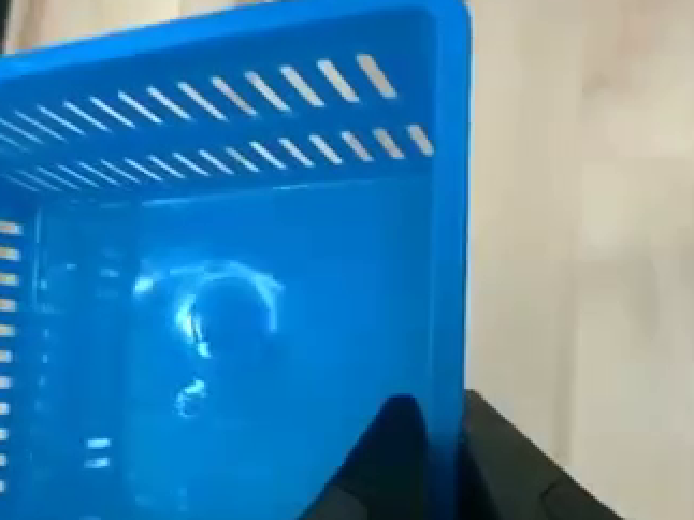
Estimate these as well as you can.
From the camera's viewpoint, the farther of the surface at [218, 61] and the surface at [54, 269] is the surface at [54, 269].
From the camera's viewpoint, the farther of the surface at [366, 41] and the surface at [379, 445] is the surface at [366, 41].
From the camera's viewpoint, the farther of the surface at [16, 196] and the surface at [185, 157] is the surface at [16, 196].
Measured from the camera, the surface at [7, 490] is 182 mm away.
